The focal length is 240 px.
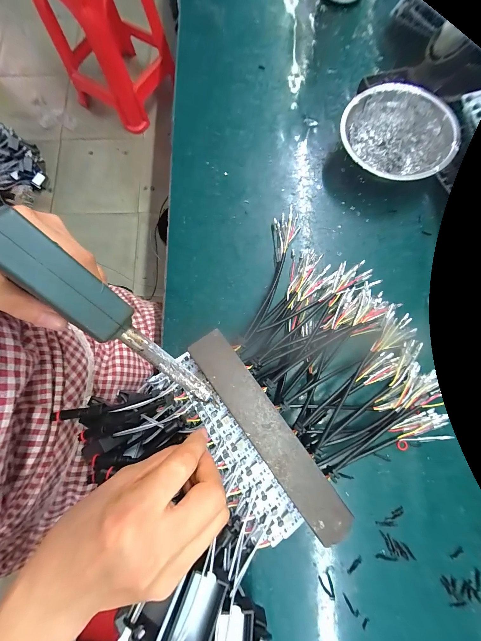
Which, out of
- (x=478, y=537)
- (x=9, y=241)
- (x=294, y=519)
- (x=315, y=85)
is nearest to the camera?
(x=9, y=241)

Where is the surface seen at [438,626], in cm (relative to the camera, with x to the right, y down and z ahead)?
(18.0, 27.9, 21.8)

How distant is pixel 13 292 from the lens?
0.16m

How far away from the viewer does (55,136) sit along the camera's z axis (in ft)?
3.72

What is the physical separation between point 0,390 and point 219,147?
13.20 inches

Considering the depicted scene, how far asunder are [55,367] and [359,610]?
384 mm

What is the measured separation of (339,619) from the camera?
0.22 meters

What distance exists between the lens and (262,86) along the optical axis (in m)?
0.32

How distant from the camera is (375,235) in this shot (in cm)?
28.7

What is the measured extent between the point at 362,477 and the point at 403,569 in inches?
3.33

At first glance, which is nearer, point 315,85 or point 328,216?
point 328,216

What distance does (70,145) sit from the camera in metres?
1.14

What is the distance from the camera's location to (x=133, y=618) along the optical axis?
0.555 feet

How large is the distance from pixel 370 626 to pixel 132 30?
1.77 metres

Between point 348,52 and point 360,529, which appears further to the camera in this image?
point 348,52

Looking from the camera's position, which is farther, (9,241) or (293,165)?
(293,165)

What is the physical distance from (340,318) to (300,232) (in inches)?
4.49

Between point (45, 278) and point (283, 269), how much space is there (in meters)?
0.22

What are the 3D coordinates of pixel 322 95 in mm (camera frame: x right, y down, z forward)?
(109, -300, 319)

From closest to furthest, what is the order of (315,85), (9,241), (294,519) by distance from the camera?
(9,241)
(294,519)
(315,85)

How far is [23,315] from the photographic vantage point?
0.17 meters

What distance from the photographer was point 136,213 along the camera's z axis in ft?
3.55

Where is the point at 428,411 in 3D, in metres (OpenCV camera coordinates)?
(0.193, 0.093, 0.245)
